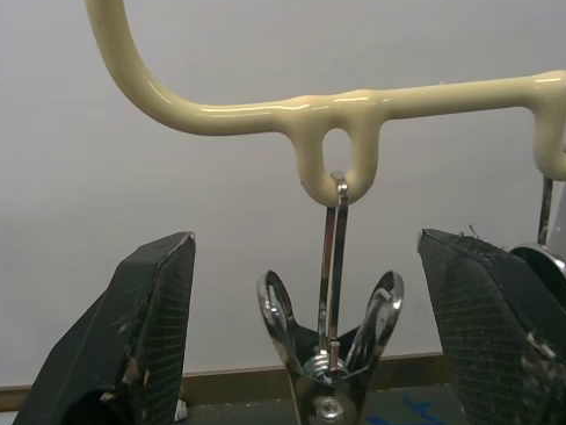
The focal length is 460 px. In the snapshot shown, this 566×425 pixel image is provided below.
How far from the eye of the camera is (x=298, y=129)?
4.08 inches

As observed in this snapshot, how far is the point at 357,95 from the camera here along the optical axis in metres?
0.105

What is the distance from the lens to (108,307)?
0.228ft

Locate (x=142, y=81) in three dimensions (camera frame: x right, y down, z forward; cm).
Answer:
(-3.3, -3.0, 10.3)

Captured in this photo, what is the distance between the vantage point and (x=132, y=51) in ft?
0.325

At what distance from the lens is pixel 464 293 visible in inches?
3.27

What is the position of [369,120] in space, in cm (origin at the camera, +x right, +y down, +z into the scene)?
(2.0, -2.1, 10.4)

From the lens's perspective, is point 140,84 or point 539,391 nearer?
point 539,391

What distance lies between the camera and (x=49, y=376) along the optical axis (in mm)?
61

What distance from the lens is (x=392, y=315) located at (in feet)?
0.369

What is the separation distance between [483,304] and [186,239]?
5.9cm

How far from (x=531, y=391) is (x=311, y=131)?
65 mm

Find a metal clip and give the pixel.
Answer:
(328, 387)

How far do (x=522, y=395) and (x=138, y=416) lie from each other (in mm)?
54

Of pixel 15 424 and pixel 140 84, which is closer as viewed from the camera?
pixel 15 424

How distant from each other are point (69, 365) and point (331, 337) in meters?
0.066

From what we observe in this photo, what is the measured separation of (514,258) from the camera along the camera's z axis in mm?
79
